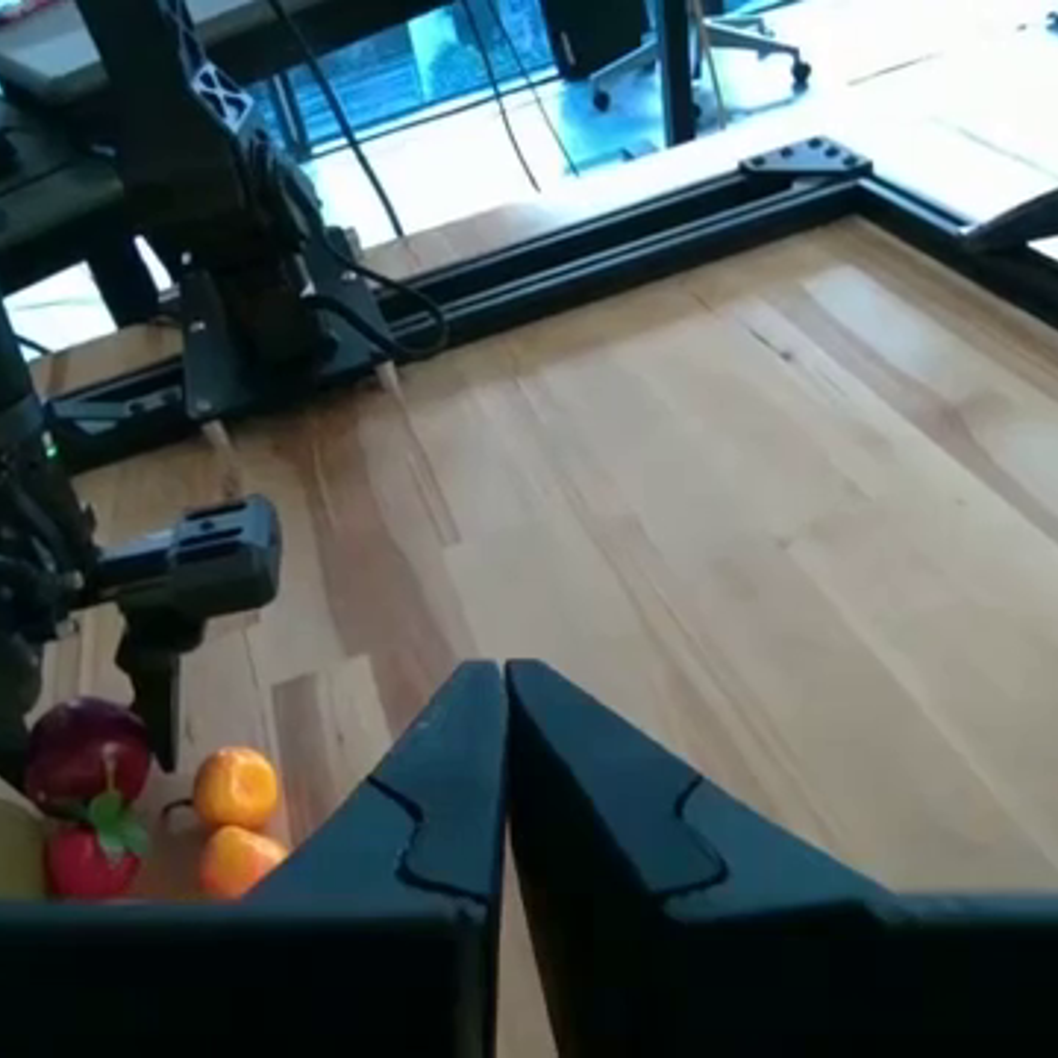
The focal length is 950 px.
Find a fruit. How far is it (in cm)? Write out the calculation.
Pixel: (89, 750)
Edges: (27, 752), (148, 752)
Size in the image = 148 − 27 = 121 px
Actual size ≈ 4.4 cm
Distance from the camera = focal length × actual size ÷ size in the image = 950 × 4.4 ÷ 121 = 34.5 cm
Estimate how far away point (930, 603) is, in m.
0.355
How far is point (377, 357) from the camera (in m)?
0.553
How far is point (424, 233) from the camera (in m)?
0.697
